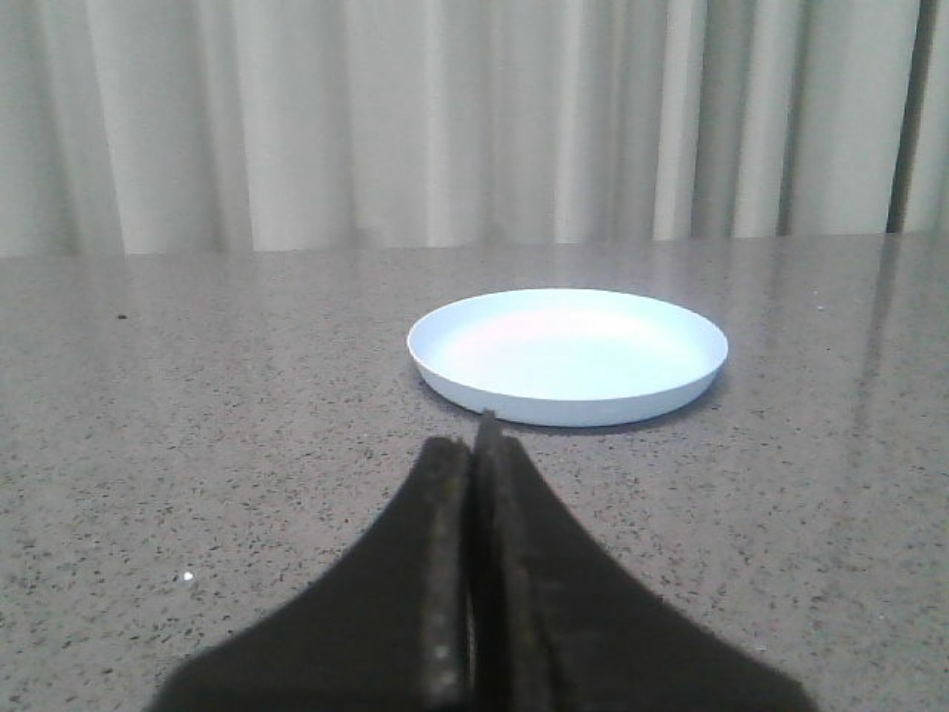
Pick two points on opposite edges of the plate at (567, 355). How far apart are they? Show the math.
True span ≈ 17.5 cm
Edges: (412, 358), (727, 358)
Apparent span = 727 - 412 = 315 px
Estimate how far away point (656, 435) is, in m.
0.353
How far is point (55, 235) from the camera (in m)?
0.755
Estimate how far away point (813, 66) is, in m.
0.743
